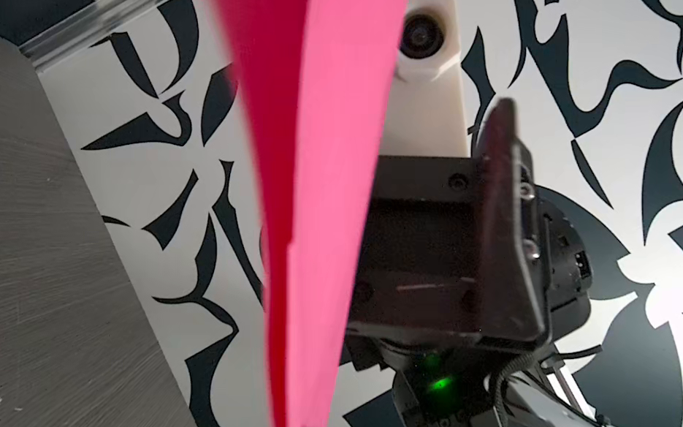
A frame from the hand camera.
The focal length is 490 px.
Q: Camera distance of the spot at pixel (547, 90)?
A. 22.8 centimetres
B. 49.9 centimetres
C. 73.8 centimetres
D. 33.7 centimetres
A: C. 73.8 centimetres
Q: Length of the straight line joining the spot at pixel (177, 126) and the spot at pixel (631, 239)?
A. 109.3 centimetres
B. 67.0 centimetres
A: B. 67.0 centimetres
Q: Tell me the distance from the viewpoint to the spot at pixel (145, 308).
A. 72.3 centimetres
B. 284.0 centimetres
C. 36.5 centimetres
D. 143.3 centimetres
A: A. 72.3 centimetres
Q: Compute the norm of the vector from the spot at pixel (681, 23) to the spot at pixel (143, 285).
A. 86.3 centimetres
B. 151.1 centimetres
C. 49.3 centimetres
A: A. 86.3 centimetres
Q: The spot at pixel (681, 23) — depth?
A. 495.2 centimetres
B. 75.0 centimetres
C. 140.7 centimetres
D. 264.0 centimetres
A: B. 75.0 centimetres
